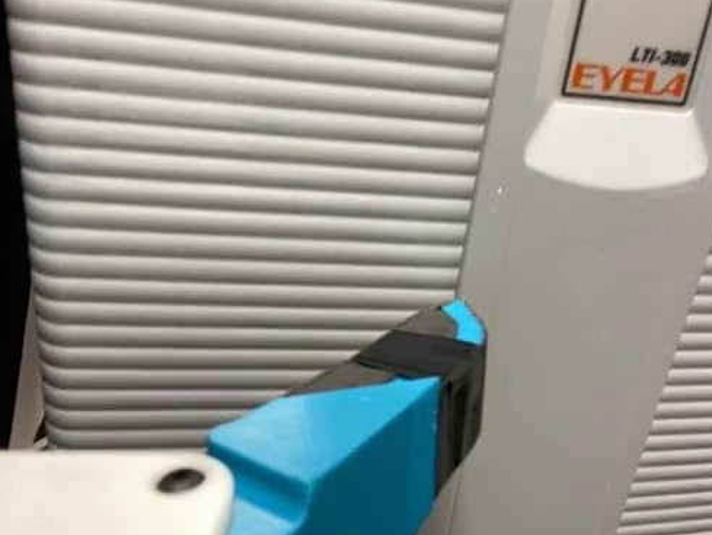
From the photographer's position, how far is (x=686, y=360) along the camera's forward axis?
22.6cm

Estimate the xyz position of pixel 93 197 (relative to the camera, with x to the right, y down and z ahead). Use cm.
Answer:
(-6.8, -1.8, 17.3)

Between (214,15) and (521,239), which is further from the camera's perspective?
(521,239)

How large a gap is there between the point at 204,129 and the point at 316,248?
45mm

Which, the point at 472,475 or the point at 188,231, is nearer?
the point at 188,231

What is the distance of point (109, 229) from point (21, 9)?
56mm

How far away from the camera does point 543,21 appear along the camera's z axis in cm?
16.8

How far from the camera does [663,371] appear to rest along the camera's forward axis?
0.223 meters

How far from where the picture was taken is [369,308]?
197mm

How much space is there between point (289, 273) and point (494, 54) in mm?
83

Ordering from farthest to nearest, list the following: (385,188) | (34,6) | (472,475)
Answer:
(472,475) → (385,188) → (34,6)

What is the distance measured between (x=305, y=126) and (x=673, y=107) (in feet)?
0.350

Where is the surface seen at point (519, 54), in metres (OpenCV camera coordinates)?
(0.043, -0.056, 0.170)

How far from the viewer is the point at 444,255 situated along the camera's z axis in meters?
0.193

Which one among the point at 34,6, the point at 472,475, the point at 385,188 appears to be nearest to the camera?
the point at 34,6

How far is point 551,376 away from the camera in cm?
21.7

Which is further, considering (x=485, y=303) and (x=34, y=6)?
(x=485, y=303)

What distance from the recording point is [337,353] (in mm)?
202

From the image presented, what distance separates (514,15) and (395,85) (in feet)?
0.116

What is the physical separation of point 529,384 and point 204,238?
0.115m

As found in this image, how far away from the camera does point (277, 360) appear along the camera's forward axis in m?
0.201

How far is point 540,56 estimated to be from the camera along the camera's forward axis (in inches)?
6.78

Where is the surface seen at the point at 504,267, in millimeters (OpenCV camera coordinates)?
(45, 0, 197)
